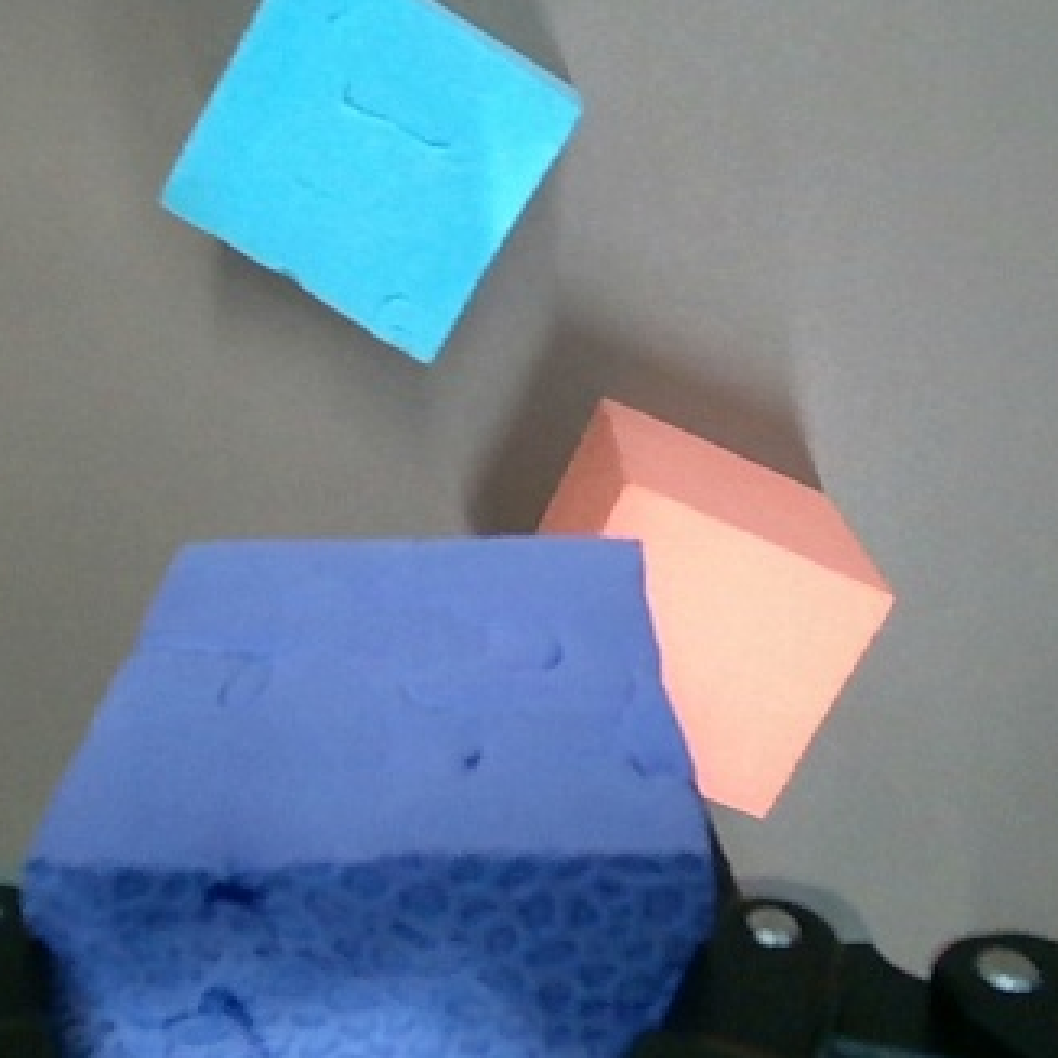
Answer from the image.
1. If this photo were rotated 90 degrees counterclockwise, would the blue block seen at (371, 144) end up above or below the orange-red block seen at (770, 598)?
below
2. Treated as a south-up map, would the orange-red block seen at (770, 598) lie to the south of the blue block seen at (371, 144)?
no
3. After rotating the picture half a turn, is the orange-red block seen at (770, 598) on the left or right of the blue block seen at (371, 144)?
left
